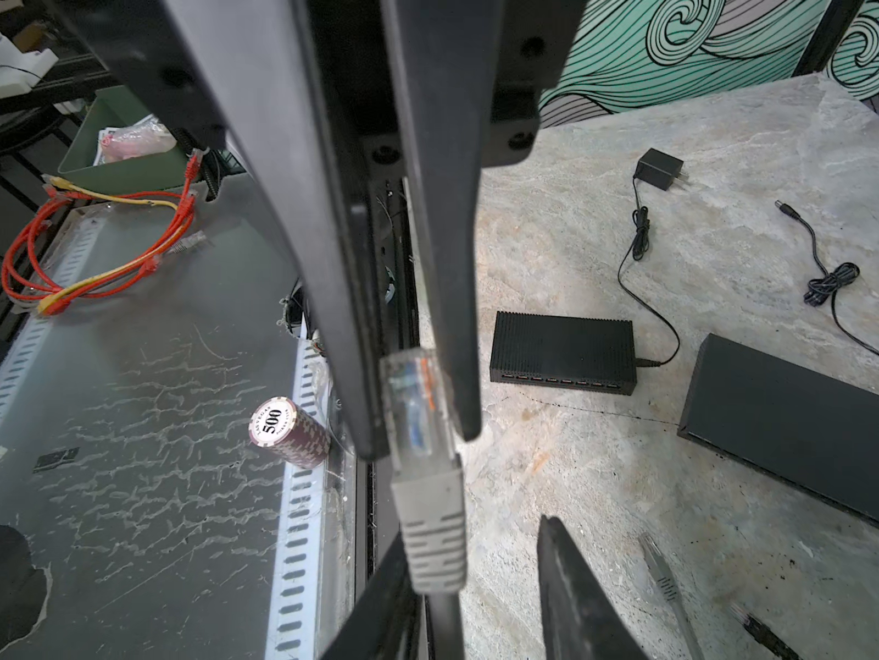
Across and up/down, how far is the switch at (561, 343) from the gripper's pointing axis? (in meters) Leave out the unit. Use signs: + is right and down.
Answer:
0.087, 0.097
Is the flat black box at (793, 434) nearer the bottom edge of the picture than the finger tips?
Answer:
no
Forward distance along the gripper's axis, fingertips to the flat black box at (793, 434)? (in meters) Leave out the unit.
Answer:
0.175
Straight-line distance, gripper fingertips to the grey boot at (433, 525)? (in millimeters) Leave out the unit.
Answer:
32
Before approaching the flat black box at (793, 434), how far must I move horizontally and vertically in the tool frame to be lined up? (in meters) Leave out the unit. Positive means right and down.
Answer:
0.266, 0.130
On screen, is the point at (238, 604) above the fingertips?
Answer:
no
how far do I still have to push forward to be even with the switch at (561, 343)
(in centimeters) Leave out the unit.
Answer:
26.3
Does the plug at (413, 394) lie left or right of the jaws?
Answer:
left
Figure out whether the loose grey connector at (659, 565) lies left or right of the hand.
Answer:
right
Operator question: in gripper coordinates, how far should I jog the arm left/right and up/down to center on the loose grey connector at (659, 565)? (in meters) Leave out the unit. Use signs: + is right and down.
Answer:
0.144, 0.204
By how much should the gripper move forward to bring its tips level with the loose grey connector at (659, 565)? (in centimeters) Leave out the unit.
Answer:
11.9
